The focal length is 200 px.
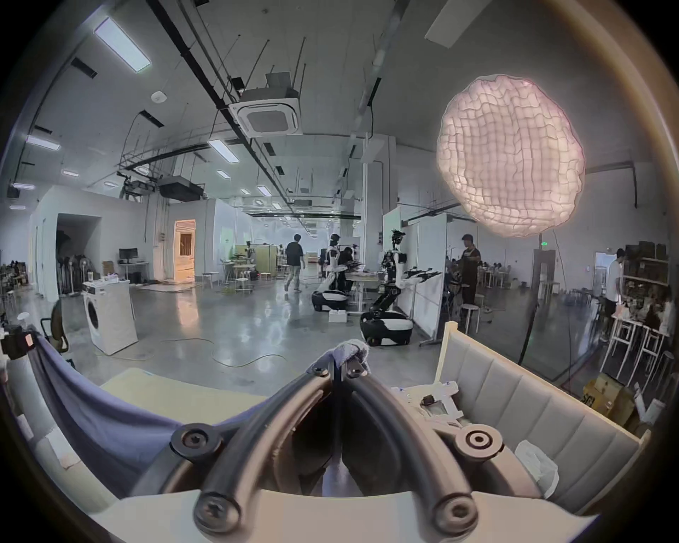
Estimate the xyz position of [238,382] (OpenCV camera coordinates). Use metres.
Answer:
(-0.954, 1.045, 1.554)

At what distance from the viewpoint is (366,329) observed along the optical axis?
2.552 meters

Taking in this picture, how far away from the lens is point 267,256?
6796 mm

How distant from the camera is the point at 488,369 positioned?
60.5 cm

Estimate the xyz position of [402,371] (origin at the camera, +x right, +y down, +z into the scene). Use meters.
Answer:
(0.671, 1.066, 1.903)

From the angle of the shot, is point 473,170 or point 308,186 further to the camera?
point 308,186

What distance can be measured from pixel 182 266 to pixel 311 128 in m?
6.679

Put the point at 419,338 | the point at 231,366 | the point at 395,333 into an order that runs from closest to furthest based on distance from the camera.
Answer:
1. the point at 231,366
2. the point at 395,333
3. the point at 419,338

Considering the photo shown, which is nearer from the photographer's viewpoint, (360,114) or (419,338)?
(419,338)

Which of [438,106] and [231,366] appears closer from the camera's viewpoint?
[231,366]

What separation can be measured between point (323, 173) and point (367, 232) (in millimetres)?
3759

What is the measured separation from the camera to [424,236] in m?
2.953

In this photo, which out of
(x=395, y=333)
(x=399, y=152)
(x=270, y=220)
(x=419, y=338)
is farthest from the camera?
(x=270, y=220)

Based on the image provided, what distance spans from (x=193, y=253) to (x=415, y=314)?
7.246m

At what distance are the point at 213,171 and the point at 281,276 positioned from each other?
5.078 meters

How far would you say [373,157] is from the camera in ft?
13.603

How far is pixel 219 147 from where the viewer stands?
3.166m

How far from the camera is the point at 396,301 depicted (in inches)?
169.25

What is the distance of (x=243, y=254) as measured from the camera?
684.6cm

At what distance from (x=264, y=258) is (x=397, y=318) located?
546.7 centimetres

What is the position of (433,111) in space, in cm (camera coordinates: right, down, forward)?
(250.1, -426.4, 384.5)

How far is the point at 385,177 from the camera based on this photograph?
5.835 metres

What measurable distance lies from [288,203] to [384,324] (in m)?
6.553
